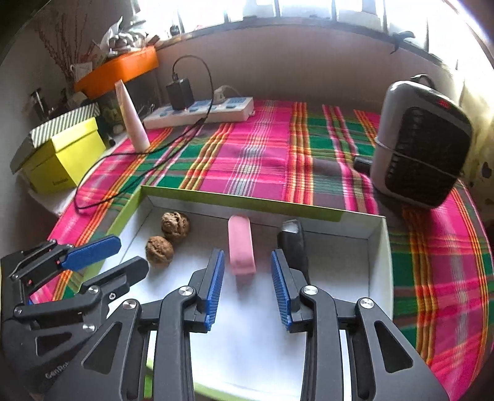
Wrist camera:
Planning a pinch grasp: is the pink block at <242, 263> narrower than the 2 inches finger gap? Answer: Yes.
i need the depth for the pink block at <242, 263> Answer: 13.5 centimeters.
